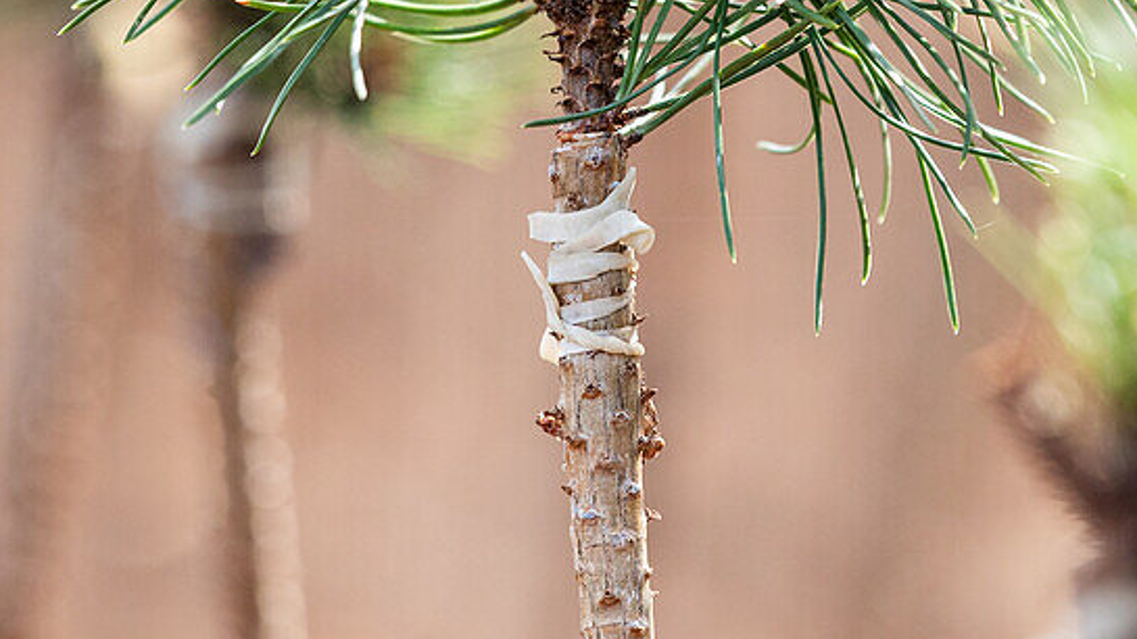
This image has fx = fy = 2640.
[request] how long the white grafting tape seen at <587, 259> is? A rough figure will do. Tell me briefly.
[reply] The maximum extent of the white grafting tape seen at <587, 259> is roughly 25 millimetres.
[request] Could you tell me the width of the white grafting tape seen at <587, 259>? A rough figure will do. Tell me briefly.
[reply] Edge to edge, the white grafting tape seen at <587, 259> spans 14 millimetres.
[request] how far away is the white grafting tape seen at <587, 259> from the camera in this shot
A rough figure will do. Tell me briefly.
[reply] The white grafting tape seen at <587, 259> appears at a camera distance of 334 millimetres.
